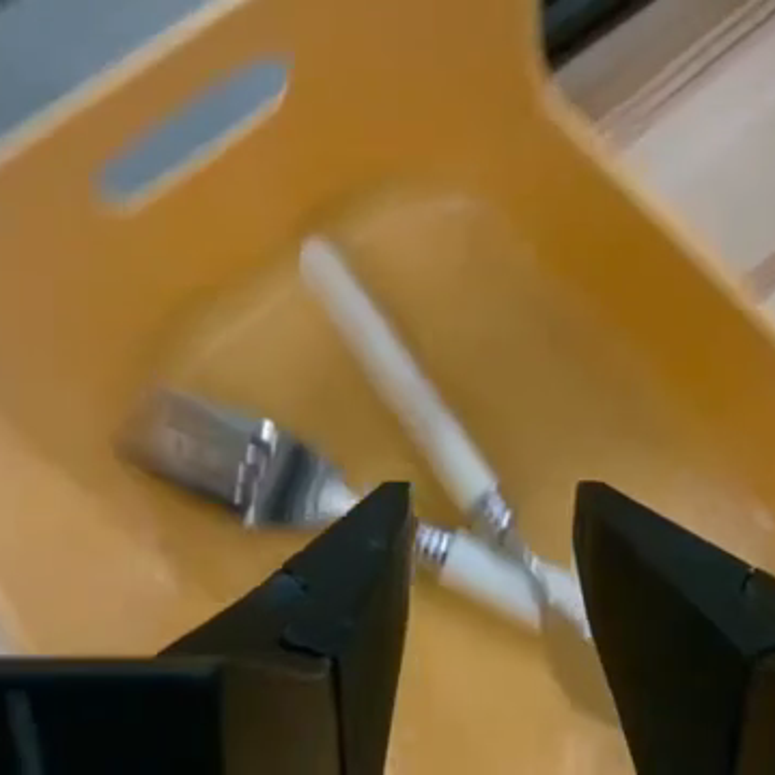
To slide the yellow bin seen at (67,298) away from the centre of the photo, which side of it should I push, left or right? right
Would a gripper starting at the left edge of the image have more or less risk of hitting the yellow bin seen at (67,298) than one at the right edge? more
